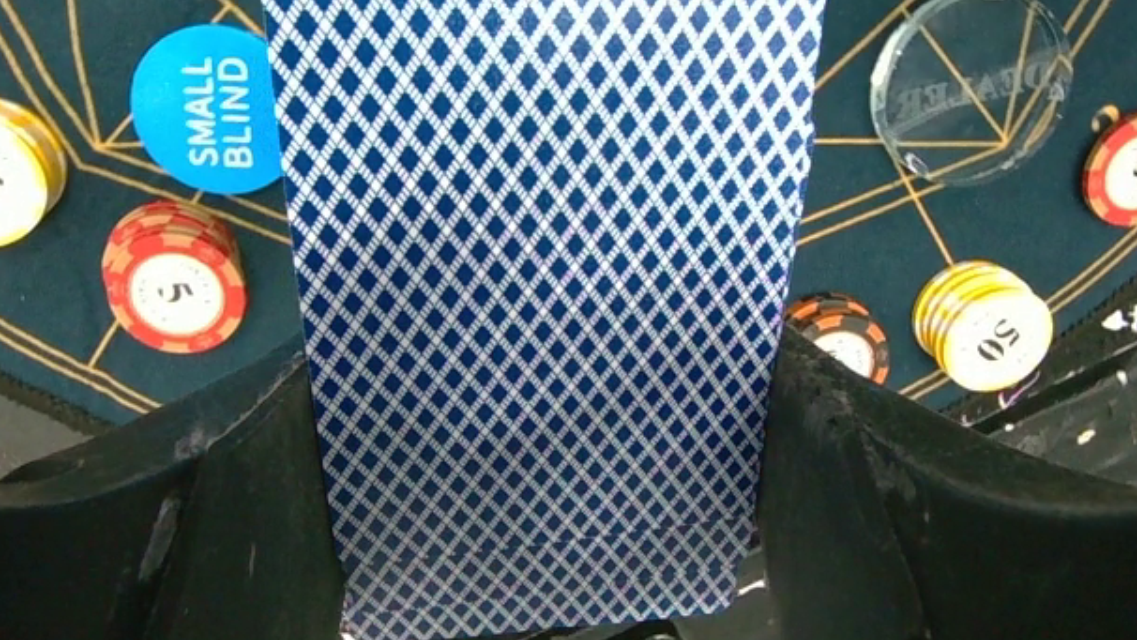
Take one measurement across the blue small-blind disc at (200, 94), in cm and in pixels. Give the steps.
Real size ~ 4.8 cm
Opposite edges: (193, 27), (212, 191)
Size in pixels = sqrt((212 - 193)**2 + (191 - 27)**2) = 165 px
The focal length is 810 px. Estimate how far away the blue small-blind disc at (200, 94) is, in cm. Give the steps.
Distance = focal length * real size / size in pixels = 810 * 4.8 / 165 = 23.6 cm
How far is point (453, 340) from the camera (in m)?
0.11
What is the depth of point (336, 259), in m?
0.10
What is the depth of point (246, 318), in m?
0.26
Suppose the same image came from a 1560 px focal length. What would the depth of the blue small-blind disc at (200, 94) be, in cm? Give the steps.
Distance = focal length * real size / size in pixels = 1560 * 4.8 / 165 = 45.4 cm
